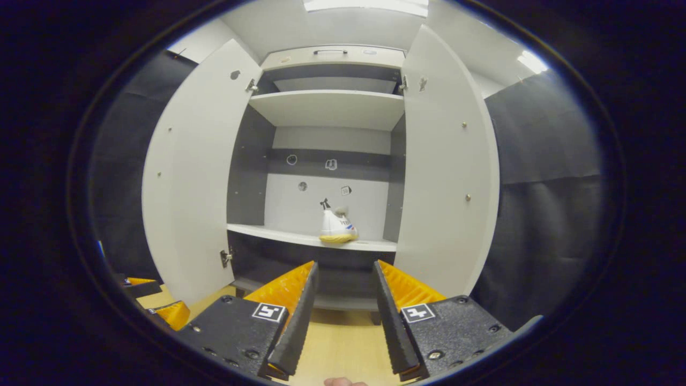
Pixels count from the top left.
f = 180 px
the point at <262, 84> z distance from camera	42.7 cm
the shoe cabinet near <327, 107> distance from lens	49.9 cm
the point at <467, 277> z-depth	12.3 cm
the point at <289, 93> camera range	40.7 cm
